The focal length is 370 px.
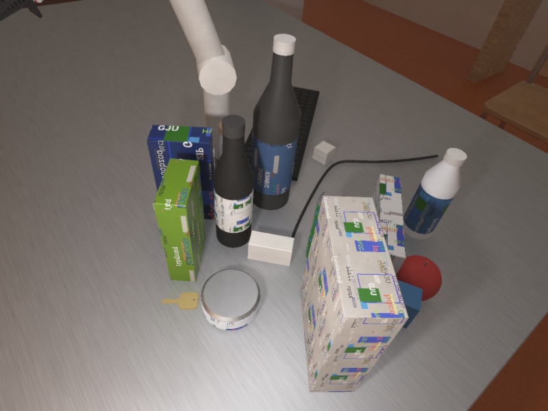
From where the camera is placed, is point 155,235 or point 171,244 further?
point 155,235

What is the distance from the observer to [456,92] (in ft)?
8.46

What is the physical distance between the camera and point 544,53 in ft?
5.36

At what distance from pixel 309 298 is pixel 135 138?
54.4 cm

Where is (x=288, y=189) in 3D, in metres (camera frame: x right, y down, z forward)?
(0.027, -0.030, 0.675)

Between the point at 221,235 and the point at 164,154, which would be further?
the point at 221,235

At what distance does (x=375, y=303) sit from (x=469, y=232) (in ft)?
1.47

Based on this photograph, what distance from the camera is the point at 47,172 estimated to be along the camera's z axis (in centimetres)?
70.9

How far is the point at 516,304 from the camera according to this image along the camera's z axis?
0.59 m

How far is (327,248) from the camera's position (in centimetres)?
39.8

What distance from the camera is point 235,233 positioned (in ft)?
1.95

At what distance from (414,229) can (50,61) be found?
1.03 metres

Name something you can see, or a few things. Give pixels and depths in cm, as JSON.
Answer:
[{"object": "box", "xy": [181, 218], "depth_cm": 46.3}, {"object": "key", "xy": [184, 301], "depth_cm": 54.3}, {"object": "block", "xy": [323, 153], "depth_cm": 77.2}]

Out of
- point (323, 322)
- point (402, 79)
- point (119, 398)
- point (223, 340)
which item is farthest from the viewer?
point (402, 79)

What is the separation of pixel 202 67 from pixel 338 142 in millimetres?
372

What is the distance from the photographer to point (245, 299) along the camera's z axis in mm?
517

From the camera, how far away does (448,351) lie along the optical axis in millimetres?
525

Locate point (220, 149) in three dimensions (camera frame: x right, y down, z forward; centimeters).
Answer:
(-9.1, -9.5, 62.1)
